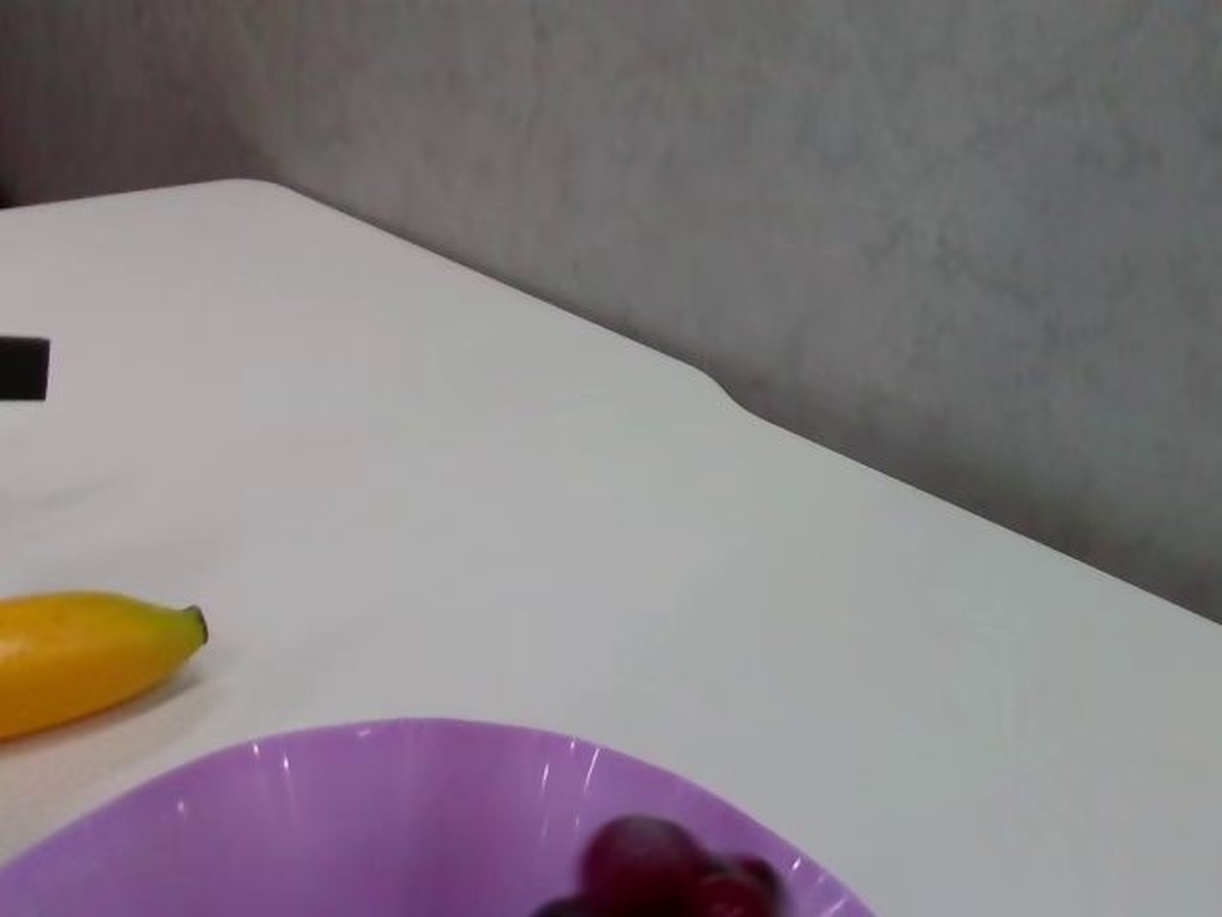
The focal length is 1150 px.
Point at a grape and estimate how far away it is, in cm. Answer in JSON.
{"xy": [642, 864], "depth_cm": 26.6}
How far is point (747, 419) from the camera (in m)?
0.625
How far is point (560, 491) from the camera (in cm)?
52.3
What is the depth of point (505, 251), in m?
0.753
